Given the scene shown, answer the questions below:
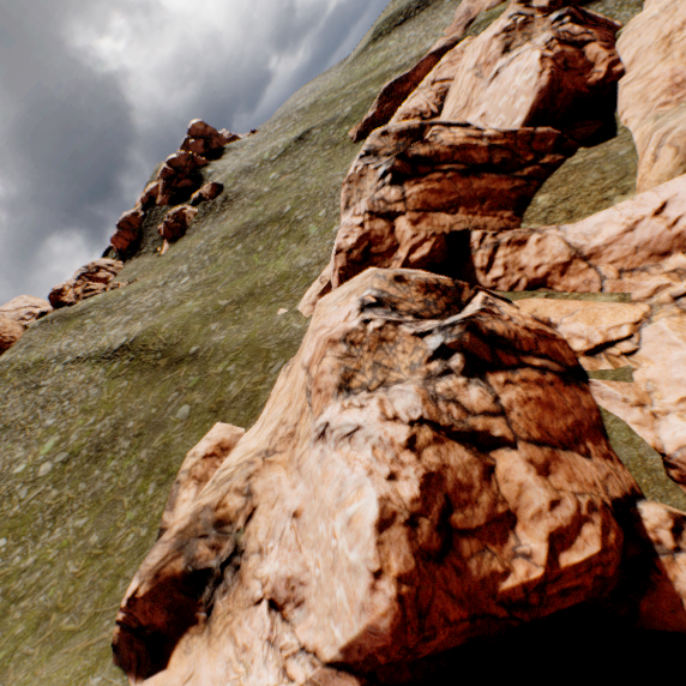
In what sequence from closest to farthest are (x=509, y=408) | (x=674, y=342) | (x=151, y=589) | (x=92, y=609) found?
(x=509, y=408), (x=674, y=342), (x=151, y=589), (x=92, y=609)

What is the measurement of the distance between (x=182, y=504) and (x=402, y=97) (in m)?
50.1

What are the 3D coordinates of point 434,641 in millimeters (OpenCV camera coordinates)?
(2064, 6734, 8508)

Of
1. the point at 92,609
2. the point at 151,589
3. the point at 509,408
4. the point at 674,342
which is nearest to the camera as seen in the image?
the point at 509,408

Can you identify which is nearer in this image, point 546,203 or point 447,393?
point 447,393

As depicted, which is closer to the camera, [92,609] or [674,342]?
[674,342]

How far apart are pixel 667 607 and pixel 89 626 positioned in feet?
75.2

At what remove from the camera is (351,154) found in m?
46.7

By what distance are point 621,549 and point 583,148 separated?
23.4m

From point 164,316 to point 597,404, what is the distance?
3674cm

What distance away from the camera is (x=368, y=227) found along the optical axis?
2390 centimetres

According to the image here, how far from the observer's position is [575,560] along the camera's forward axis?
9.29 meters

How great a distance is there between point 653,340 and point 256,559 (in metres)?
16.7

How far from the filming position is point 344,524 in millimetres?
9849

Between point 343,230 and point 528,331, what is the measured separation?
44.5ft

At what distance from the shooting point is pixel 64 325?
160ft

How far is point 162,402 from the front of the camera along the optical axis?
29.0 meters

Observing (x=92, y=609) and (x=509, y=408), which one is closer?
(x=509, y=408)

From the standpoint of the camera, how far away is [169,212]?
6075 centimetres

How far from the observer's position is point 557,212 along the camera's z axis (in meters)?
21.7

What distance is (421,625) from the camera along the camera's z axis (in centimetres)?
835

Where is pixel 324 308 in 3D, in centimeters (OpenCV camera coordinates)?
(-91, -162, 1843)

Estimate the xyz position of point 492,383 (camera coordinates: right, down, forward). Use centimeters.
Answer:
(475, 130, 1234)
